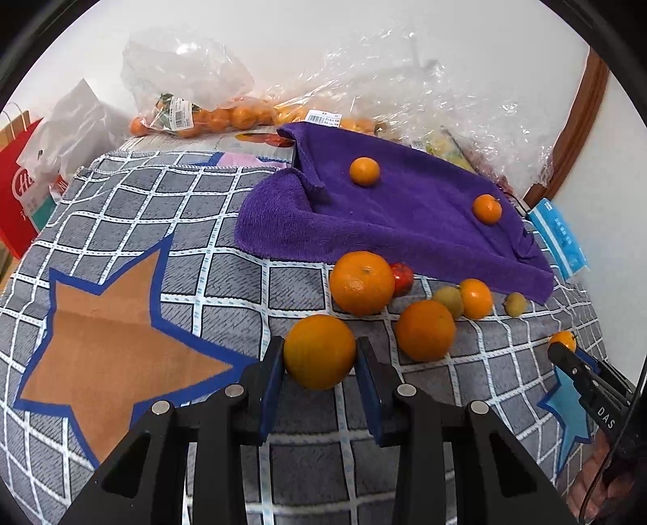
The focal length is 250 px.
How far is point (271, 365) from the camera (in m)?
0.09
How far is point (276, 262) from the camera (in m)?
0.17
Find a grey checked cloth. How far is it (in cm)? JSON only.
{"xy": [320, 469], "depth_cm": 9.5}
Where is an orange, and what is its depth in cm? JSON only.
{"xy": [362, 283], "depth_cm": 14.6}
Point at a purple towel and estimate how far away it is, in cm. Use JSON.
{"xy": [416, 217], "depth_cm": 24.6}
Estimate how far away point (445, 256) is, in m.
0.18
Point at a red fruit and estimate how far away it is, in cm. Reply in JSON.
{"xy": [403, 274], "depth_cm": 17.0}
